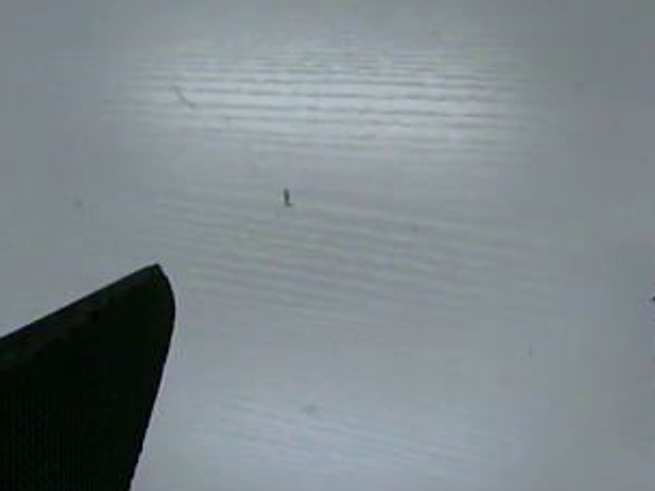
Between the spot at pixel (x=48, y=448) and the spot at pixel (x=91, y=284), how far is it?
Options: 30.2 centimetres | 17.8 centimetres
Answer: 30.2 centimetres
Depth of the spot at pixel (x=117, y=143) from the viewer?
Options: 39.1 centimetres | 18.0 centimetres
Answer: 39.1 centimetres
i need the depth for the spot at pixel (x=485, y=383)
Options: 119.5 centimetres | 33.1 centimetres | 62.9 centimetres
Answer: 33.1 centimetres
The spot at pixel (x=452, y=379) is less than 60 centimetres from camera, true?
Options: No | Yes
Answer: Yes
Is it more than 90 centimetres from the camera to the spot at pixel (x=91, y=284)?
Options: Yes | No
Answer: No
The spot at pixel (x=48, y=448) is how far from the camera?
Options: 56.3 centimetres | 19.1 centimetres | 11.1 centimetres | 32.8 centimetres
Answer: 11.1 centimetres
